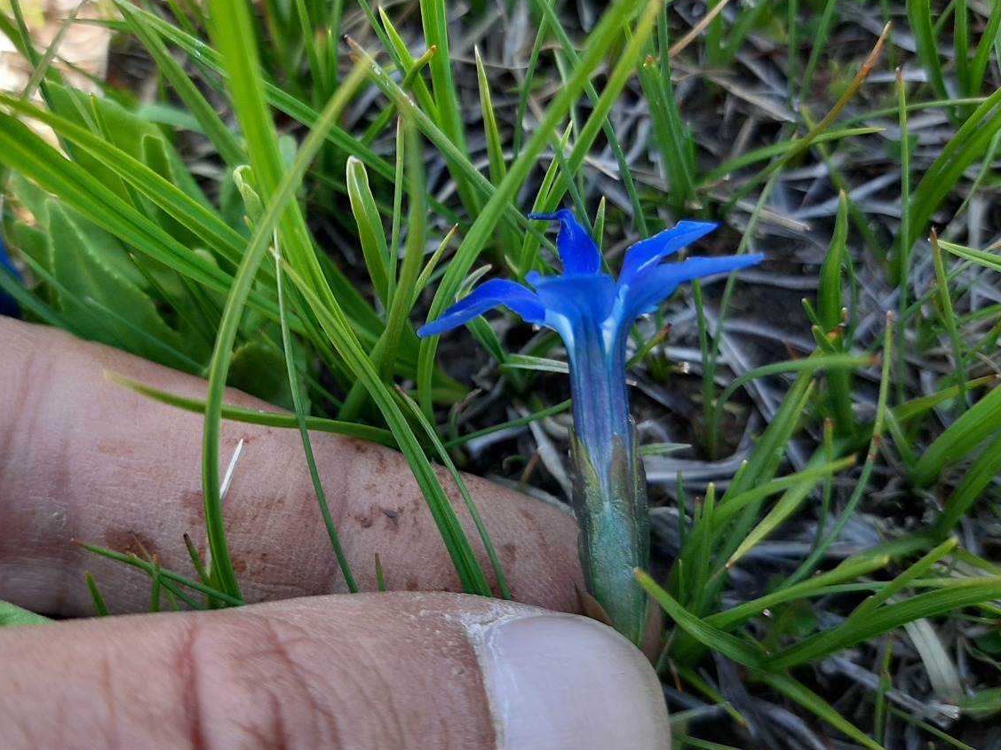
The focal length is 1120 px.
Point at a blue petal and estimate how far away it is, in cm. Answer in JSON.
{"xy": [675, 277], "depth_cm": 8.0}
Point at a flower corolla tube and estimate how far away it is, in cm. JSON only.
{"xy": [601, 384], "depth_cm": 8.9}
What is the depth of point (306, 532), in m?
0.112
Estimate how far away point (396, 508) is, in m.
0.109
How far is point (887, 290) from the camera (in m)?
0.112
